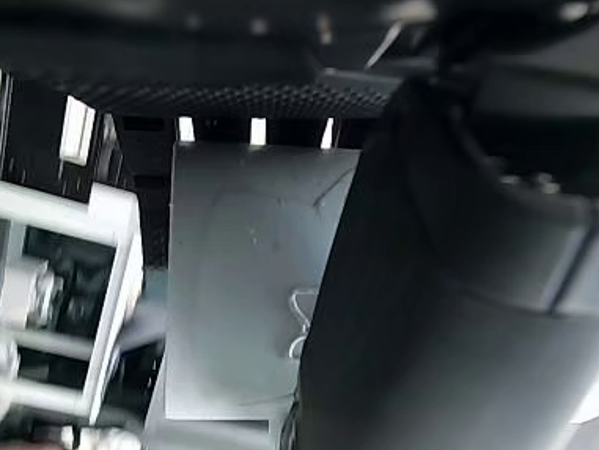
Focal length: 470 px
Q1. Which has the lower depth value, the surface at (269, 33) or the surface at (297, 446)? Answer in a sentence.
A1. Of the surface at (269, 33) and the surface at (297, 446), nearest the camera position is the surface at (269, 33).

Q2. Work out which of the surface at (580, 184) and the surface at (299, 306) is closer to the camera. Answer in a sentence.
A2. Out of the surface at (580, 184) and the surface at (299, 306), closest to the camera is the surface at (580, 184).

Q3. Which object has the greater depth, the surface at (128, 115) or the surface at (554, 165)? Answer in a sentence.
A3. Of the surface at (128, 115) and the surface at (554, 165), the one with the larger depth is the surface at (128, 115).

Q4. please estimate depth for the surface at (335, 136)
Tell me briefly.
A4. The surface at (335, 136) is at a depth of 11.5 cm.

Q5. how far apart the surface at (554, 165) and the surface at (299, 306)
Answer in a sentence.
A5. The straight-line distance between the surface at (554, 165) and the surface at (299, 306) is 5.9 cm.

